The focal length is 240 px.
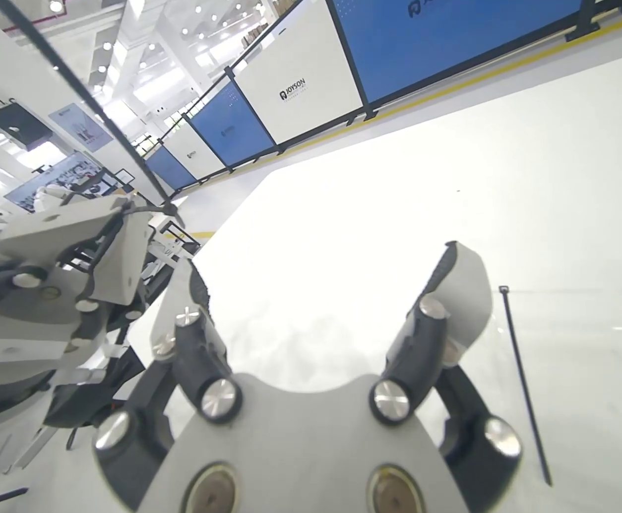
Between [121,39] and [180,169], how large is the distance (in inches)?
134.63

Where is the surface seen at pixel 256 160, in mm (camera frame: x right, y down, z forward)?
(-720, -1320, 3008)

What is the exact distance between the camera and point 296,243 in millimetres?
374

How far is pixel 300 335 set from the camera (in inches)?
10.04

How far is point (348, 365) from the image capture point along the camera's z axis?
20.5cm

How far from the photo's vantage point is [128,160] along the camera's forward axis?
148.23 inches

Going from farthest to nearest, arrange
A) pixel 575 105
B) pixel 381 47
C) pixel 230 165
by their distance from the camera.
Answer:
1. pixel 230 165
2. pixel 381 47
3. pixel 575 105

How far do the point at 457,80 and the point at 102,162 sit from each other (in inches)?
193.23

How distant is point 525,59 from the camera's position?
140.3 cm

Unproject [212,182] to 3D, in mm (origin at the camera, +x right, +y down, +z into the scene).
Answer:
(-1498, -1155, 3434)

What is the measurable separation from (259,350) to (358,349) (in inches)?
4.89

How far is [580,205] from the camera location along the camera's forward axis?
0.186 m

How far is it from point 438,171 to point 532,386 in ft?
0.856

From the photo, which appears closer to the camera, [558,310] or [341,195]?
[558,310]

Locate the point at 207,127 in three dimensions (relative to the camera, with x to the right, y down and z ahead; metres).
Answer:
(-1.357, -1.725, 2.911)

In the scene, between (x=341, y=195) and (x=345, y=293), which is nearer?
(x=345, y=293)

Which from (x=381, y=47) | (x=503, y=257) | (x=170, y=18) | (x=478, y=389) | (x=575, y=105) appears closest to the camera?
(x=478, y=389)

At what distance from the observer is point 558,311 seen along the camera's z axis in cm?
15.4

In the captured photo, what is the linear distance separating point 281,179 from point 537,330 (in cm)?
56.1

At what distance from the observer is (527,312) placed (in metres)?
0.162

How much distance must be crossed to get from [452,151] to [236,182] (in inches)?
112.27

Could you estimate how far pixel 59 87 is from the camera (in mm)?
3303

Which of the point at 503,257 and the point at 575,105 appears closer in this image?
the point at 503,257
